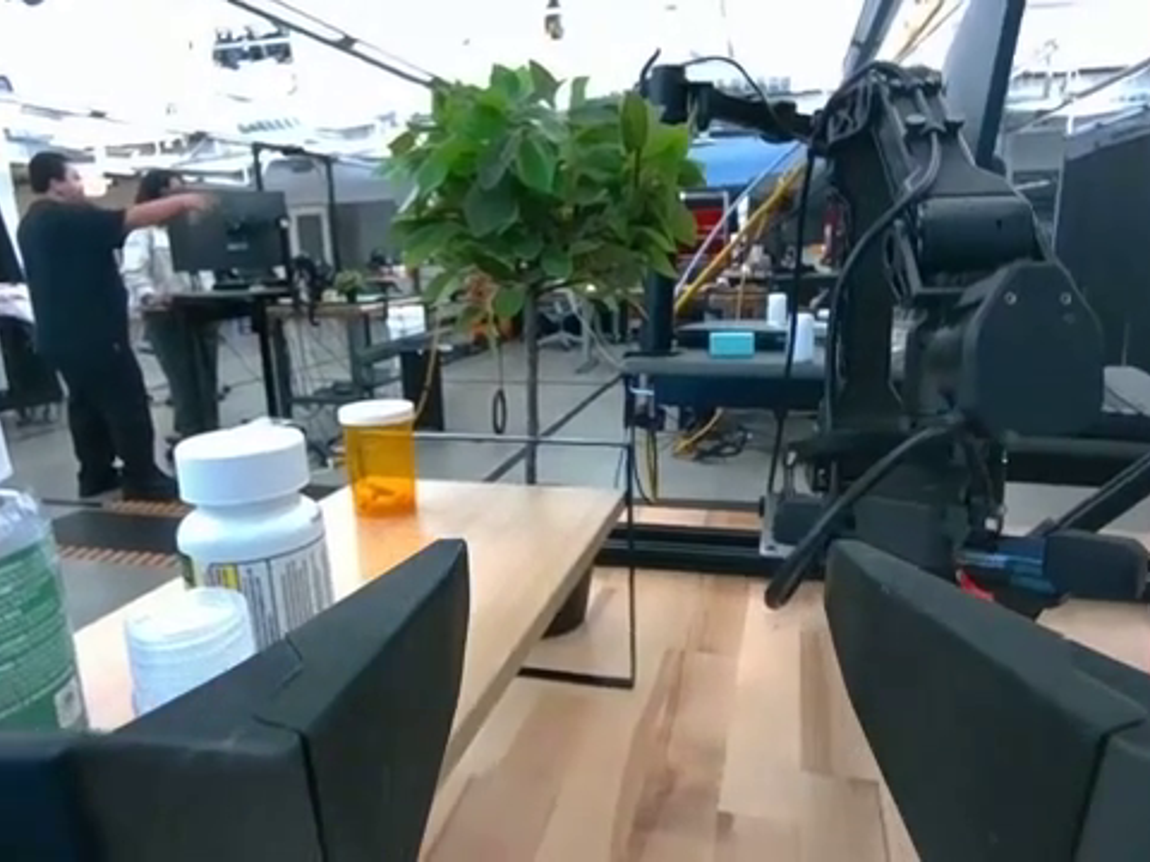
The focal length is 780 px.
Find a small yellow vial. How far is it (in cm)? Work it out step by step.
Location: (377, 420)
Edges: (345, 459), (412, 456)
Apparent size = sqrt((412 - 345)^2 + (459 - 456)^2) = 67 px
True size ≈ 4.0 cm
Distance from the camera = focal length * true size / apparent size = 780 * 4.0 / 67 = 46.6 cm
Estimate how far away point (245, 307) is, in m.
4.05
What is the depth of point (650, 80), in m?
1.06
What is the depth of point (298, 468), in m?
0.28
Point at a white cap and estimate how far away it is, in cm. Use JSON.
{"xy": [240, 465], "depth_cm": 26.3}
